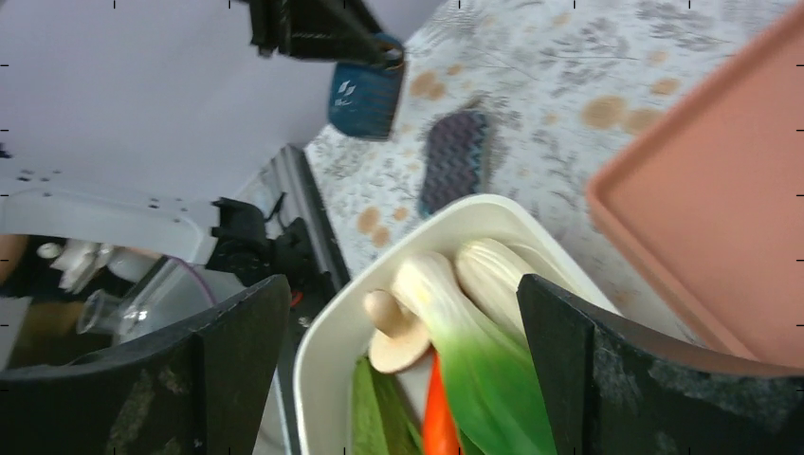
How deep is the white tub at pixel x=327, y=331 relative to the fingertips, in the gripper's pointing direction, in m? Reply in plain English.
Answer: The gripper's remaining advance to be level with the white tub at pixel x=327, y=331 is 0.106 m.
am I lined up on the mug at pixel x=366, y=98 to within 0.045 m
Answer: no
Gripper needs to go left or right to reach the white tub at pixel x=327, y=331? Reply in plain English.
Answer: Measured against the claw, the white tub at pixel x=327, y=331 lies left.
